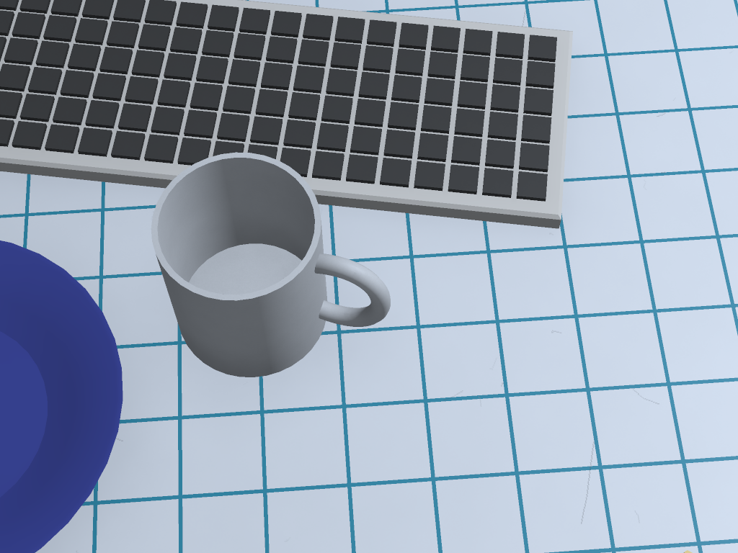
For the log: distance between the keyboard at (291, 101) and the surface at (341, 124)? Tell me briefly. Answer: Just about 3 cm.
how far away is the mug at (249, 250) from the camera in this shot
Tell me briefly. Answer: Roughly 72 cm from the viewpoint.
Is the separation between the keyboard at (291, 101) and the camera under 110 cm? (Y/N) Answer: Y
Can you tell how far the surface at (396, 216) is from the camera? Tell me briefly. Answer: The camera is 73 cm from the surface at (396, 216).
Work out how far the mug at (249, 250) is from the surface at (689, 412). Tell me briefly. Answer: Just about 25 cm.
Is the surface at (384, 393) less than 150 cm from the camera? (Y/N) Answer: Y
